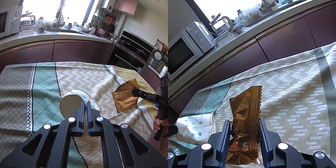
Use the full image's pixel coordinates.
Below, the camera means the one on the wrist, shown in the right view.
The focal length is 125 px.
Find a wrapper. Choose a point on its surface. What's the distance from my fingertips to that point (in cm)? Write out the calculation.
Where the fingertips would meet: at (244, 127), depth ≈ 12.9 cm
Wrapper: at (245, 114), depth ≈ 11.0 cm
Forward = object depth − fingertip depth = 11.0 − 12.9 = -1.9 cm
Right of the fingertips ≈ 0.1 cm
Down from the fingertips ≈ -1.7 cm
Straight-line distance = √(forward² + right² + down²) = √((-1.9)² + 0.1² + (-1.7)²) = 2.6 cm
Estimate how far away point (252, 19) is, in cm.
98.2
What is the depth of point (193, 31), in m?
0.74
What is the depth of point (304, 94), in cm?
20.6
